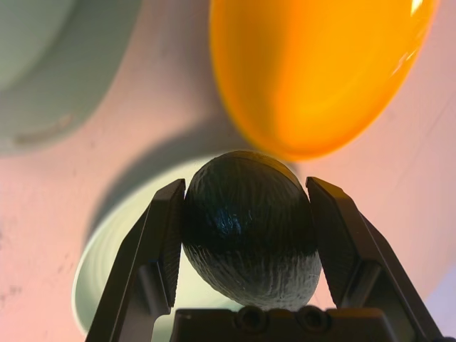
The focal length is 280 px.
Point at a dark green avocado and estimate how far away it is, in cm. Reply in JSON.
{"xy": [249, 241], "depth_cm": 10.1}
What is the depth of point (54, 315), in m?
0.22
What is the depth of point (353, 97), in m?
0.24
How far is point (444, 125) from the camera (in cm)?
33.1
